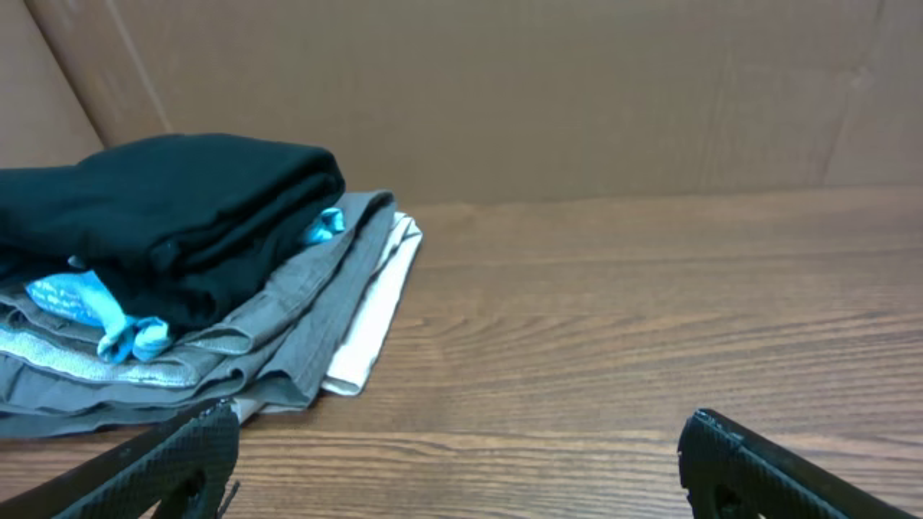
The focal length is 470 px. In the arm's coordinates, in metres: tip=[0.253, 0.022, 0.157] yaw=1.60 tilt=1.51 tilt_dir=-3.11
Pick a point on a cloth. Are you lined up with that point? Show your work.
Cloth: at (283, 330)
Where the gripper would land, going straight down: below the picture
Error right in the picture ~ -0.132 m
Error up in the picture ~ 0.190 m
Picture right, in the arm's axes = (cos(yaw), sin(yaw)) = (cos(1.60), sin(1.60)) = (-0.029, 1.000)
Picture up, in the arm's axes = (-sin(yaw), cos(yaw)) = (-1.000, -0.029)
Move = error right * picture right + error up * picture up = -0.132 * (-0.029, 1.000) + 0.190 * (-1.000, -0.029) = (-0.186, -0.138) m
Target = tip + move = (0.253, 0.022) + (-0.186, -0.138) = (0.067, -0.116) m
Length of the move = sqrt((-0.186)**2 + (-0.138)**2) = 0.232 m
Lined up (within 0.02 m)? 0.232 >= 0.02, so no
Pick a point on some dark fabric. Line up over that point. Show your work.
Dark fabric: at (180, 211)
Where the gripper would land, going straight down: below the picture
Error right in the picture ~ -0.195 m
Error up in the picture ~ 0.228 m
Picture right, in the arm's axes = (cos(yaw), sin(yaw)) = (cos(1.60), sin(1.60)) = (-0.029, 1.000)
Picture up, in the arm's axes = (-sin(yaw), cos(yaw)) = (-1.000, -0.029)
Move = error right * picture right + error up * picture up = -0.195 * (-0.029, 1.000) + 0.228 * (-1.000, -0.029) = (-0.222, -0.202) m
Target = tip + move = (0.253, 0.022) + (-0.222, -0.202) = (0.031, -0.180) m
Length of the move = sqrt((-0.222)**2 + (-0.202)**2) = 0.300 m
Lined up before the move (within 0.02 m)? 0.300 >= 0.02, so no
